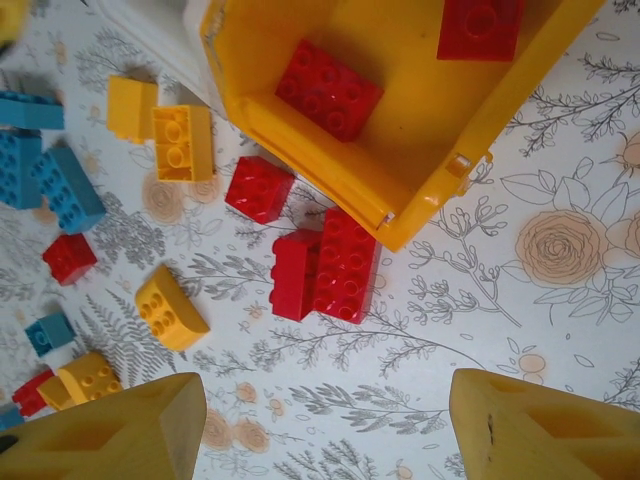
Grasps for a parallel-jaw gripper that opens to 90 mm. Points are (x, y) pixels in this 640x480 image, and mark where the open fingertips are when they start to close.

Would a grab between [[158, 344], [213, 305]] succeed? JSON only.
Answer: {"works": true}

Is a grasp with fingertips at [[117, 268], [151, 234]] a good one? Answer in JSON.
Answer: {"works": false, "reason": "misses"}

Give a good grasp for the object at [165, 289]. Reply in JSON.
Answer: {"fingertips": [[149, 266], [211, 340]]}

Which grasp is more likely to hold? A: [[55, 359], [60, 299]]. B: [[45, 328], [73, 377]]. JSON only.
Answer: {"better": "A", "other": "finger_hits_object"}

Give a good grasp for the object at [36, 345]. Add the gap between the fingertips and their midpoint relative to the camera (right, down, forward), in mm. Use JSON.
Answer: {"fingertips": [[45, 307], [71, 355]], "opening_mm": 53, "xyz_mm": [-256, 89, 375]}

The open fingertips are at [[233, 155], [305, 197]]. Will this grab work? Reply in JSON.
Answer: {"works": true}

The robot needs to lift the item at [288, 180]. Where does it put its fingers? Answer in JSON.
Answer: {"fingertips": [[231, 169], [298, 208]]}

